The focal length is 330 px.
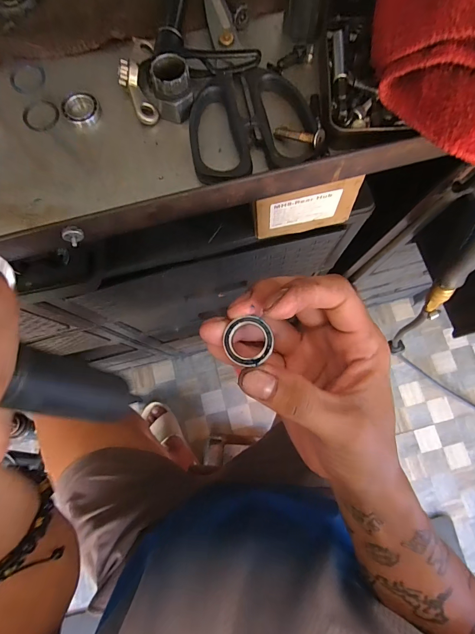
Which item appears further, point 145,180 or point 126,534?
point 126,534

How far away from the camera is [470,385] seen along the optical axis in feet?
3.454

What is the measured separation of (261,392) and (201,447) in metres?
0.961

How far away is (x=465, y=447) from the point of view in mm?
1005

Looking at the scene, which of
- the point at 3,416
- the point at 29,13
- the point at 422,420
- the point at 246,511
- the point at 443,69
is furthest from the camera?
the point at 422,420

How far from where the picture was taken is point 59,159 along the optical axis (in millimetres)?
222

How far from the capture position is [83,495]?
20.16 inches

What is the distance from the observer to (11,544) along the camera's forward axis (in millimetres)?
174

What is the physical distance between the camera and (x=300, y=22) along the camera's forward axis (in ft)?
0.750

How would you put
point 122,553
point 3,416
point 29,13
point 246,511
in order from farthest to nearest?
point 122,553, point 246,511, point 29,13, point 3,416

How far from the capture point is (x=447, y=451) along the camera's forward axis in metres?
1.005

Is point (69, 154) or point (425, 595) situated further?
point (425, 595)

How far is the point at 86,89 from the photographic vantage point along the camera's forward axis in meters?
0.234

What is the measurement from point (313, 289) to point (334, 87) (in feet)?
0.462

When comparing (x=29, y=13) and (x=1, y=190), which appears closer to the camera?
(x=1, y=190)

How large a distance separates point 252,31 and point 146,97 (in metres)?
0.098

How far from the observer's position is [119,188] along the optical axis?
0.707 ft

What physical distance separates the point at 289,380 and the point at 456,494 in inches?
45.32

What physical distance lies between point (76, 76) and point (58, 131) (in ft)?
0.149

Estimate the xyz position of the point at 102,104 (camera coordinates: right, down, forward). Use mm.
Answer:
(-95, -149, 232)

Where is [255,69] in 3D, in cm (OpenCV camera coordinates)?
(1.2, -16.7, 22.2)

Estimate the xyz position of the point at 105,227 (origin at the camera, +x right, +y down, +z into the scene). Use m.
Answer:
(-0.081, -0.055, 0.201)

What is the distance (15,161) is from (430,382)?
1162mm
